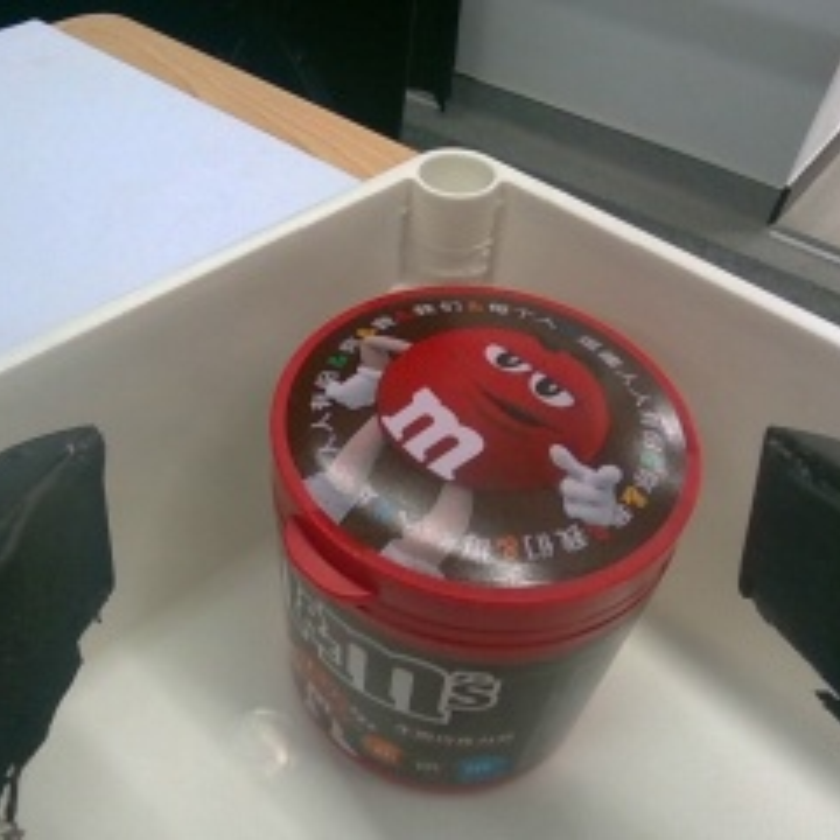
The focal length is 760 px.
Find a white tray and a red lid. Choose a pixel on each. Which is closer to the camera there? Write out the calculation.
White tray: pixel (708, 754), depth ≈ 15.2 cm
Red lid: pixel (488, 449), depth ≈ 10.7 cm
Compare the depths: 10.7 < 15.2
Closer: red lid
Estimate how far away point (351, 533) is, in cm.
10.0
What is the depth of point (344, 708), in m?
0.132
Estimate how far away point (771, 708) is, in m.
0.154
